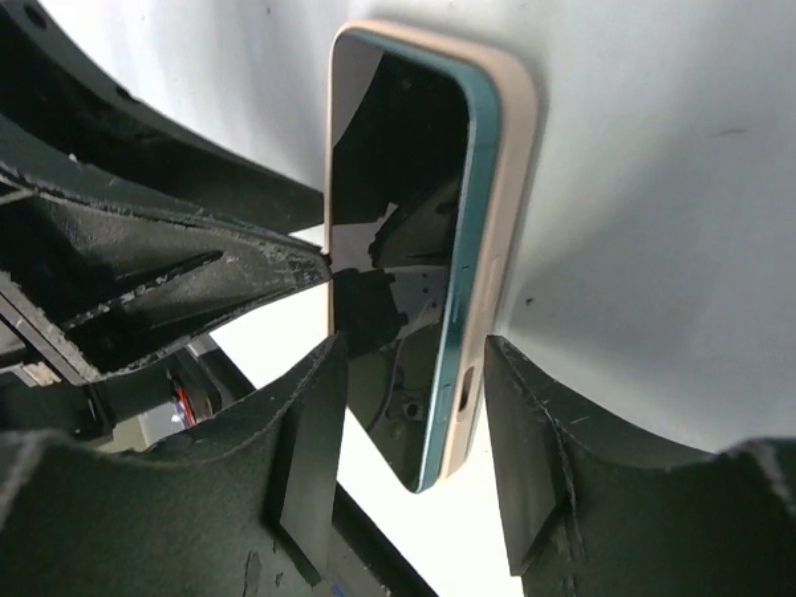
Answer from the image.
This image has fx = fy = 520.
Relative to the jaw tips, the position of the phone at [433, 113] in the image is higher.
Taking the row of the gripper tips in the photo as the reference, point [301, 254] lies above it.
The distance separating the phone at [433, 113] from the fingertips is 6.4 centimeters.
